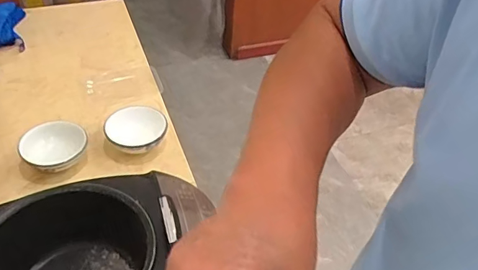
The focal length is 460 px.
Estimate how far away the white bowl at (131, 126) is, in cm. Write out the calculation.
Opposite edges: (103, 129), (167, 129)
Physical span ≈ 12.5 cm
Span in pixels = 167 - 103 = 64 px
Depth = focal length * physical span / span in pixels = 460 * 12.5 / 64 = 89.8 cm
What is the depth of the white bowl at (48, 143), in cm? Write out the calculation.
Opposite edges: (17, 145), (87, 145)
Physical span ≈ 12.8 cm
Span in pixels = 87 - 17 = 70 px
Depth = focal length * physical span / span in pixels = 460 * 12.8 / 70 = 84.1 cm
